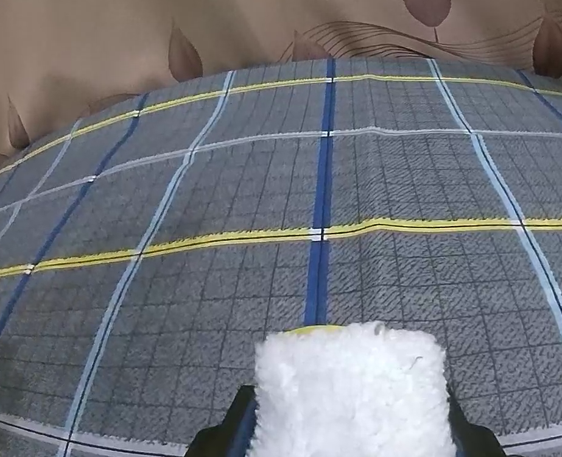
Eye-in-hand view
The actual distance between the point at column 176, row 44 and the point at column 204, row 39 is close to 3 cm.
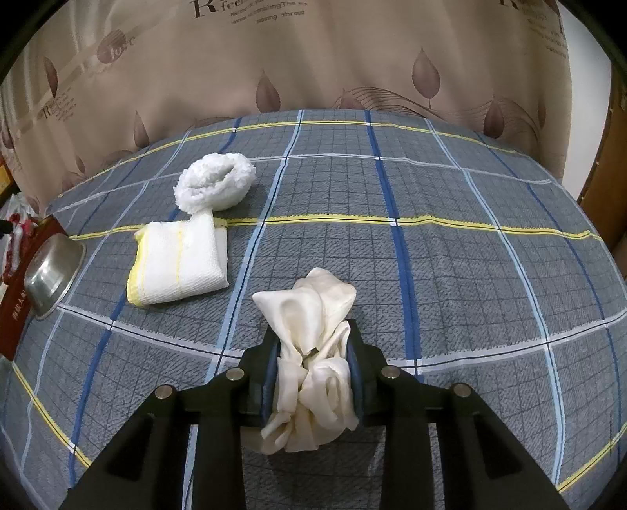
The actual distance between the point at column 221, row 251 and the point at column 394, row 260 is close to 12 cm.
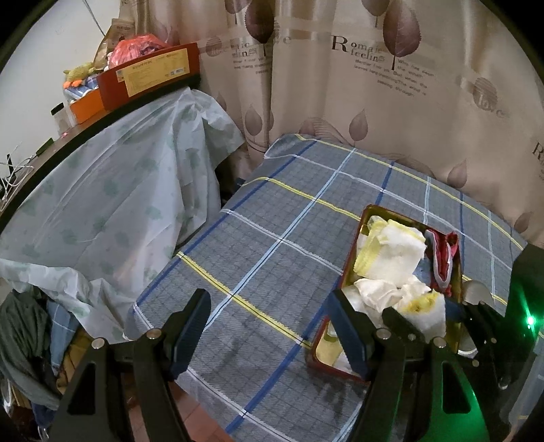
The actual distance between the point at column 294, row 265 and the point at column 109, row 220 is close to 59 cm.
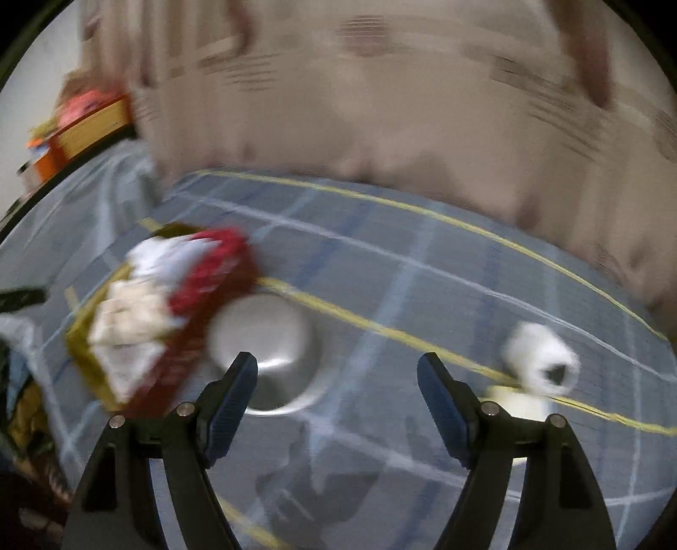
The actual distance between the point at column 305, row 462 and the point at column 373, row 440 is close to 6 cm.
